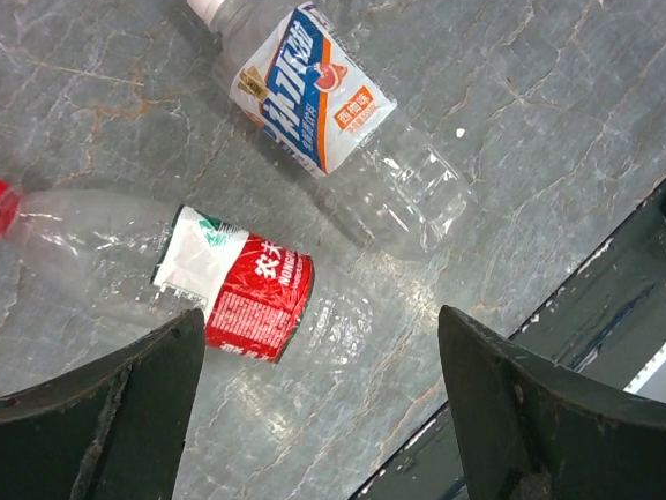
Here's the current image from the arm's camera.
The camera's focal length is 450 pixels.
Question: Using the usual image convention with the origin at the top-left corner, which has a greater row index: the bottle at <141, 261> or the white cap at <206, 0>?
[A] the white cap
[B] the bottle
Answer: [B] the bottle

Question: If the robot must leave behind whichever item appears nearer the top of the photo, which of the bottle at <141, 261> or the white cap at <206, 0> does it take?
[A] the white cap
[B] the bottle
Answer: [B] the bottle

